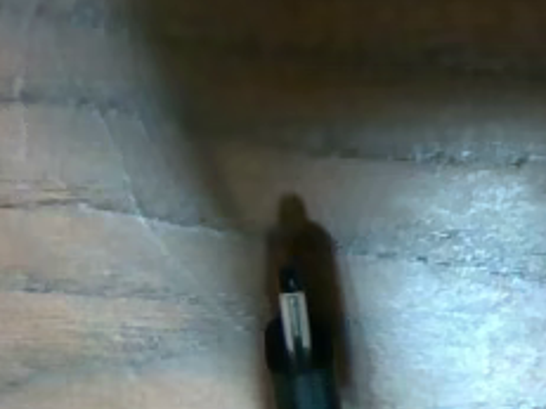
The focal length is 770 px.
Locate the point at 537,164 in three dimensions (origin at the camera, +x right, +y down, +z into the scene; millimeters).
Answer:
(23, -4, 65)

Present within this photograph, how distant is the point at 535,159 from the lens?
0.064 m

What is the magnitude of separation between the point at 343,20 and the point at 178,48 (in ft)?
0.045

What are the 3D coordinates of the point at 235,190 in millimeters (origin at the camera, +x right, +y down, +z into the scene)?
(-3, -1, 73)

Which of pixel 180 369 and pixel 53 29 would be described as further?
pixel 180 369

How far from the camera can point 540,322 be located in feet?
0.249

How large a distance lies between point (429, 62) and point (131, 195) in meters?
0.030

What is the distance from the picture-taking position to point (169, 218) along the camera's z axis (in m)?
0.076

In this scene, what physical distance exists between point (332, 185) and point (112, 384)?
0.131 feet

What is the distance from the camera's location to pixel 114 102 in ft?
0.227

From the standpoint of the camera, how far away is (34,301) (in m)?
0.086

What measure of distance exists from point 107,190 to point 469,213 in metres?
0.033

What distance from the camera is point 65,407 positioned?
9.7 cm

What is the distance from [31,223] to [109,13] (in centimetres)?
2.5

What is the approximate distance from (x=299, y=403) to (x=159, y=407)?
0.019 metres

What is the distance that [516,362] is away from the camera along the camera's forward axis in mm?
80

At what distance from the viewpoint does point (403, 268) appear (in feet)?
0.245

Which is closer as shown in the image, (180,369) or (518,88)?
(518,88)

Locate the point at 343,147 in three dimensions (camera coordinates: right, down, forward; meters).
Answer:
(0.006, -0.005, 0.067)

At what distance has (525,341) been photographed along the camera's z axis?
0.256 feet
